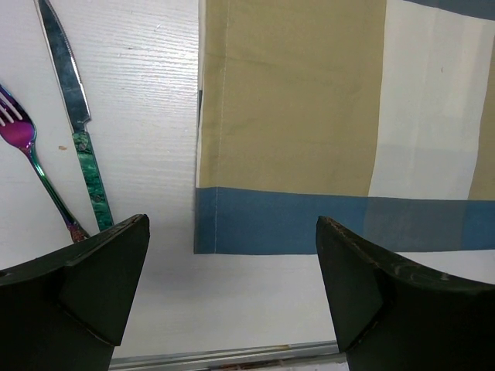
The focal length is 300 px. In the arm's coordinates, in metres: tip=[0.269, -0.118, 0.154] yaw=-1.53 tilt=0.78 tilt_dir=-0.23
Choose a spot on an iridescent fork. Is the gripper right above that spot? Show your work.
Iridescent fork: pixel (18, 129)
Going straight down, the gripper lands at: (198, 185)
Offset right in the picture ~ -0.146 m
Offset up in the picture ~ 0.050 m
Picture right, in the arm's axes = (cos(yaw), sin(yaw)) = (cos(-1.53), sin(-1.53)) = (0.041, -0.999)
Picture up, in the arm's axes = (-sin(yaw), cos(yaw)) = (0.999, 0.041)
Move = offset right * picture right + offset up * picture up = -0.146 * (0.041, -0.999) + 0.050 * (0.999, 0.041) = (0.044, 0.148) m
Goal = tip + move = (0.269, -0.118) + (0.044, 0.148) = (0.313, 0.030) m
Length of the move = sqrt(0.044**2 + 0.148**2) = 0.154 m
Lined up (within 0.02 m)? 0.154 >= 0.02, so no
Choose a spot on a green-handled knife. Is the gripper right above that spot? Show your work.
Green-handled knife: pixel (59, 46)
Going straight down, the gripper lands at: (198, 185)
Offset right in the picture ~ -0.110 m
Offset up in the picture ~ 0.116 m
Picture right, in the arm's axes = (cos(yaw), sin(yaw)) = (cos(-1.53), sin(-1.53)) = (0.041, -0.999)
Picture up, in the arm's axes = (-sin(yaw), cos(yaw)) = (0.999, 0.041)
Move = offset right * picture right + offset up * picture up = -0.110 * (0.041, -0.999) + 0.116 * (0.999, 0.041) = (0.111, 0.115) m
Goal = tip + move = (0.269, -0.118) + (0.111, 0.115) = (0.380, -0.003) m
Length of the move = sqrt(0.111**2 + 0.115**2) = 0.160 m
Lined up (within 0.02 m)? 0.160 >= 0.02, so no
